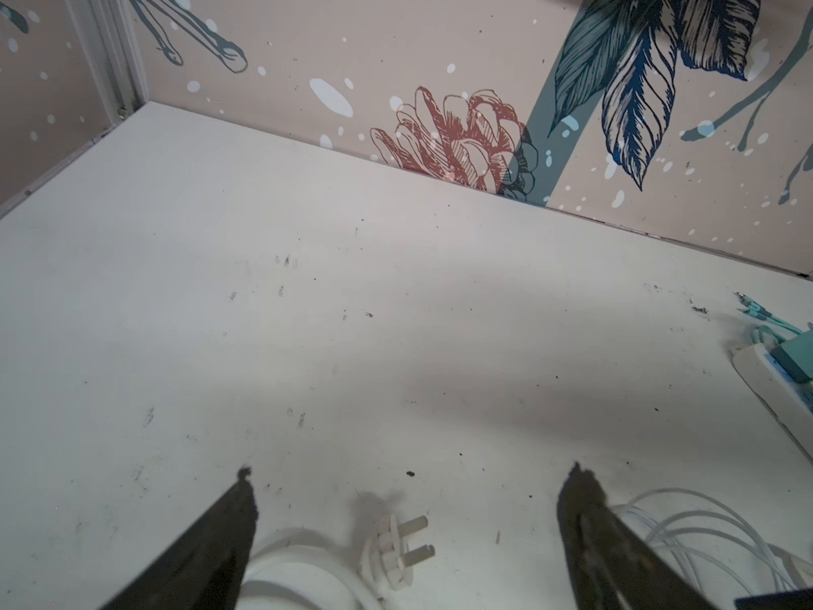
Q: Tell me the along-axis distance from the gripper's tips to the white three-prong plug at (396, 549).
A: ~6.0 centimetres.
